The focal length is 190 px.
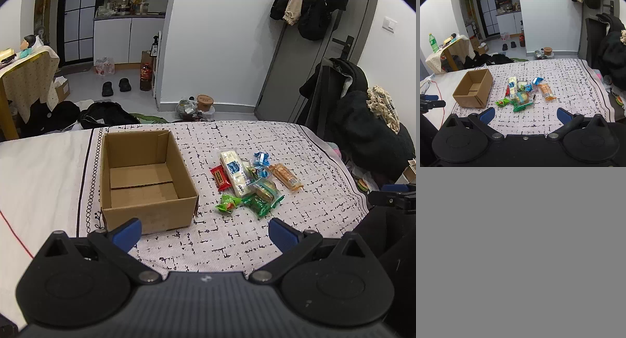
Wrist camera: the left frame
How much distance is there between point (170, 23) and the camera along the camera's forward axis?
3.371ft

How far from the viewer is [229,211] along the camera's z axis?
15.89 inches

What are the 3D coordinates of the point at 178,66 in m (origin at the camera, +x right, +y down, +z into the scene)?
(-0.209, -0.818, 1.308)

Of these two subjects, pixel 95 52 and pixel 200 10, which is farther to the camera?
pixel 95 52

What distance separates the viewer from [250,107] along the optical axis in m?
1.789

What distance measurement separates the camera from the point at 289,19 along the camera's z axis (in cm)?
92.6

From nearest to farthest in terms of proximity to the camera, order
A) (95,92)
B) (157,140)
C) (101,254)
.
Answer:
(101,254) < (157,140) < (95,92)

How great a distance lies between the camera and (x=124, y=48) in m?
1.950

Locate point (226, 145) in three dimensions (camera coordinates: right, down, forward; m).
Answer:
(0.064, -0.084, 0.589)

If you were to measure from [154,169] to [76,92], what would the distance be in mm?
1869

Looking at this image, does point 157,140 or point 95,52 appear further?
point 95,52

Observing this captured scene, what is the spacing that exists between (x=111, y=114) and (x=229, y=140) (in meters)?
0.839

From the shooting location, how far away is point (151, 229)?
322 millimetres

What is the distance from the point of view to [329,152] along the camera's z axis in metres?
0.631

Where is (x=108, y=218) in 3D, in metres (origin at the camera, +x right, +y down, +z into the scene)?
(-0.147, 0.068, 0.263)

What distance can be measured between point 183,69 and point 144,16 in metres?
1.332

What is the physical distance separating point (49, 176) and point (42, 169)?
0.151ft

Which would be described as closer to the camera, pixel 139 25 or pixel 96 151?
pixel 96 151

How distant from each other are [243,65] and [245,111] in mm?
482

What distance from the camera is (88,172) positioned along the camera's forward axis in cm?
42.1

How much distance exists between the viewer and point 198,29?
1116 mm

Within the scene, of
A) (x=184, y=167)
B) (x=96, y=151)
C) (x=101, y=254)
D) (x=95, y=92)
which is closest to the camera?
(x=101, y=254)

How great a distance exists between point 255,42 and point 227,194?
1.442 metres
